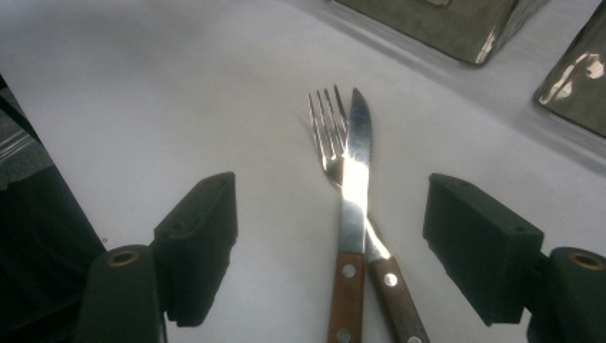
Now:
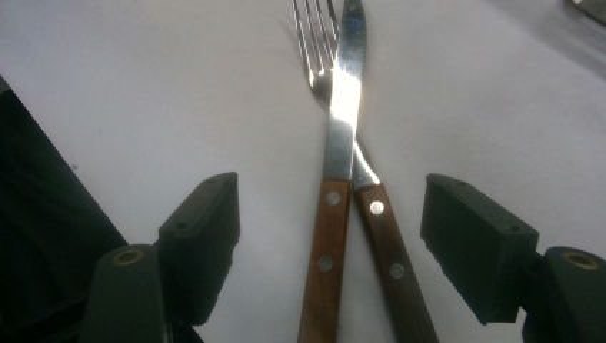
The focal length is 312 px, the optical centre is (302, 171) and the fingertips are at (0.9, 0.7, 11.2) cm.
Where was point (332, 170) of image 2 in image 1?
[346, 245]
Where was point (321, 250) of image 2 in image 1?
[339, 322]
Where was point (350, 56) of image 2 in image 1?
[359, 144]
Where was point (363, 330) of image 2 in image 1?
out of view
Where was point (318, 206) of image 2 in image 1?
[334, 278]
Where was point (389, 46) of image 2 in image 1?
[392, 137]
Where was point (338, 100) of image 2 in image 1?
[348, 181]
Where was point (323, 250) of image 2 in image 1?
[341, 323]
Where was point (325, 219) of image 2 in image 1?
[341, 291]
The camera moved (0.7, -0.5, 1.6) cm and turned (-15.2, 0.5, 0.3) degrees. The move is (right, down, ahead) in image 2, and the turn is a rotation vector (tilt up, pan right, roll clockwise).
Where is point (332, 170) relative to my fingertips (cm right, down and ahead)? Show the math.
Match in image 1: (346, 245)
Lens distortion: small, but there's too little parallax to triangulate reliably
Depth ≈ 14.1 cm
Right of the camera = (x - centre x) · depth / focal length = (332 - 302) · 14.1 / 312 = 1.4 cm
Down from the camera = (y - centre y) · depth / focal length = (170 - 171) · 14.1 / 312 = 0.0 cm
From the fingertips = (right, down, depth) - fingertips = (1.4, 0.0, 14.1) - (0.9, 0.7, 11.2) = (0.5, -0.7, 2.9) cm
Between the fingers? no
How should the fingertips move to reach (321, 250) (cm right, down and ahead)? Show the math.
Match in image 1: (339, 322)
Lens distortion: small, but there's too little parallax to triangulate reliably
Depth ≈ 13.0 cm
Right of the camera = (x - centre x) · depth / focal length = (321 - 302) · 13.0 / 312 = 0.8 cm
Down from the camera = (y - centre y) · depth / focal length = (250 - 171) · 13.0 / 312 = 3.3 cm
From the fingertips = (right, down, depth) - fingertips = (0.8, 3.3, 13.0) - (0.9, 0.7, 11.2) = (-0.1, 2.6, 1.8) cm
Between the fingers? no
